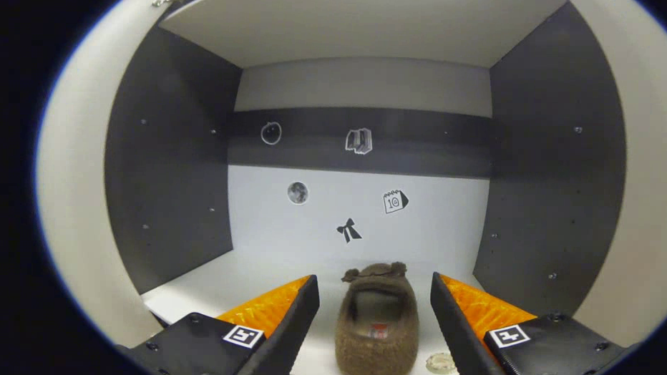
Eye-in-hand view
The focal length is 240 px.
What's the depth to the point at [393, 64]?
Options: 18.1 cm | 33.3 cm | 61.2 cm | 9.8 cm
33.3 cm
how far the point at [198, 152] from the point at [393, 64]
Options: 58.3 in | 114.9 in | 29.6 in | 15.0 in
15.0 in
